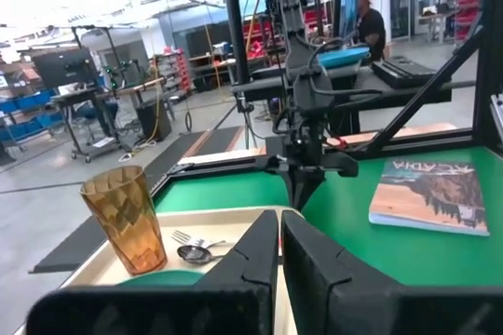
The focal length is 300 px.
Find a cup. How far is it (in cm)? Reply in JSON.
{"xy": [127, 219], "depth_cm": 44.0}
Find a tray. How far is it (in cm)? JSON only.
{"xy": [229, 219], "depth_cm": 55.3}
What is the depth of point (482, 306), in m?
0.036
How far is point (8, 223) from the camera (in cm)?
305.6
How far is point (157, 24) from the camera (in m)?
5.178
